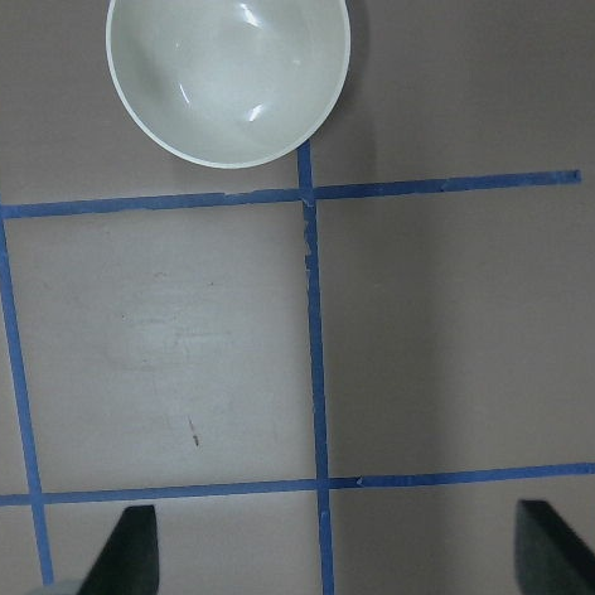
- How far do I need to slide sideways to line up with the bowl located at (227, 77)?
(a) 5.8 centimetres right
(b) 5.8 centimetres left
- (b)
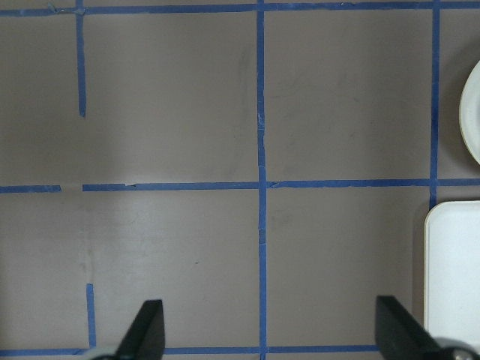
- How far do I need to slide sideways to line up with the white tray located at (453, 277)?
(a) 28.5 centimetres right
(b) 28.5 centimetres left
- (a)
